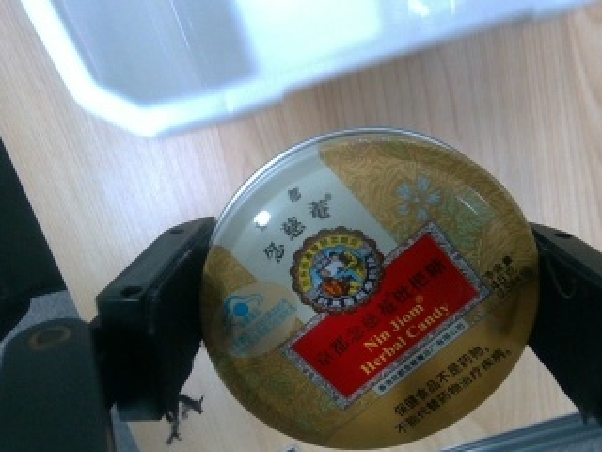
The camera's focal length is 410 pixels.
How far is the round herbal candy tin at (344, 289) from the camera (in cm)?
8.2
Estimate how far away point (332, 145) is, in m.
0.074
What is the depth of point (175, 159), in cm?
23.6
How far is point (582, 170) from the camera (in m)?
0.263
